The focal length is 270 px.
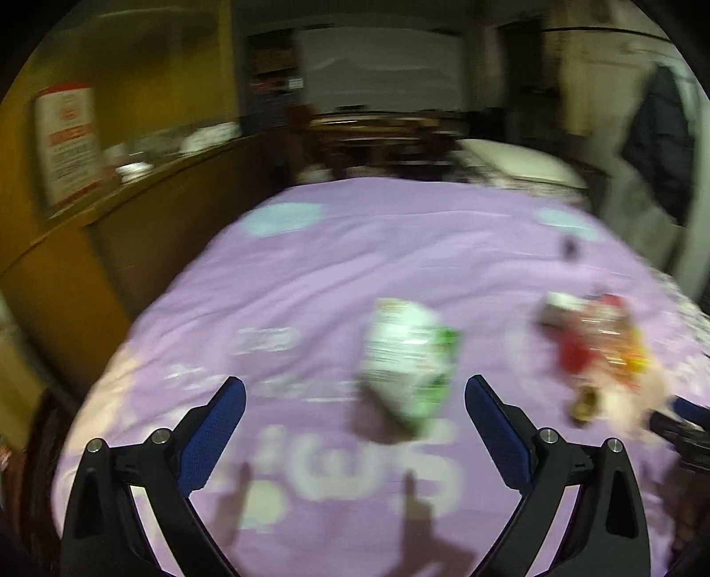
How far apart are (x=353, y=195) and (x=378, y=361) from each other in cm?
48.1

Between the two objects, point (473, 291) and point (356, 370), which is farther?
point (473, 291)

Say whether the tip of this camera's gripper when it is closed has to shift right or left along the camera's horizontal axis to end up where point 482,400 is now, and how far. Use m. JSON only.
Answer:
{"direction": "right", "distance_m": 0.049}

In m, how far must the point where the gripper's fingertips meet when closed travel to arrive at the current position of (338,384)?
0.079

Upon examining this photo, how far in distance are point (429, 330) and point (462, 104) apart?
351.1 centimetres

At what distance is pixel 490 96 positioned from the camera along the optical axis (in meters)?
2.050

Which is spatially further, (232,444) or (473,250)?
(473,250)

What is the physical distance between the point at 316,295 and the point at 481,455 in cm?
21.6

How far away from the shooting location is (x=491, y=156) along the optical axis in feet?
3.503

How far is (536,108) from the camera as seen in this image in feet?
4.533

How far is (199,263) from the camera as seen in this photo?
0.375 m

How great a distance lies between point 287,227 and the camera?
1.432ft

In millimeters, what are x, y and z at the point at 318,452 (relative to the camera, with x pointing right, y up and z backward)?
(-25, -100, -162)

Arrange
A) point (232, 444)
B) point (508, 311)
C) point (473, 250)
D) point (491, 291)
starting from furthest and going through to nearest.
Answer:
point (473, 250)
point (491, 291)
point (508, 311)
point (232, 444)

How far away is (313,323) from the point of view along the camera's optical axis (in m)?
0.255

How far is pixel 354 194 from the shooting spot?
560 mm

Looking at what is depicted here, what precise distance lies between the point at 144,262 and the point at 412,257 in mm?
391

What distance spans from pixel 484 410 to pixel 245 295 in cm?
27.4

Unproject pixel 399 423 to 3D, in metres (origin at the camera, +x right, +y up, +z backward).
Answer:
(0.030, -0.084, -0.176)

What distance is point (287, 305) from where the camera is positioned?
10.82 inches

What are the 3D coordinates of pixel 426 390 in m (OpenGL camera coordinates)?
(0.042, -0.053, -0.154)

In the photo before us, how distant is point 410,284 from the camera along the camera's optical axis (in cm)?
29.6

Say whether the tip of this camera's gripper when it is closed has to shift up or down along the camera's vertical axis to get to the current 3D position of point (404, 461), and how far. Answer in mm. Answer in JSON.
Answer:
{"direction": "down", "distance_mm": 69}

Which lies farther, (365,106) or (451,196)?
(365,106)

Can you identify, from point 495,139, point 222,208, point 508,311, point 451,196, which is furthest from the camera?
point 495,139

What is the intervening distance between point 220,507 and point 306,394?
11.0 centimetres

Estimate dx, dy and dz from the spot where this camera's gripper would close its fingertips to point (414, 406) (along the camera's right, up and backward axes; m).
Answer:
(0.034, -0.026, -0.018)
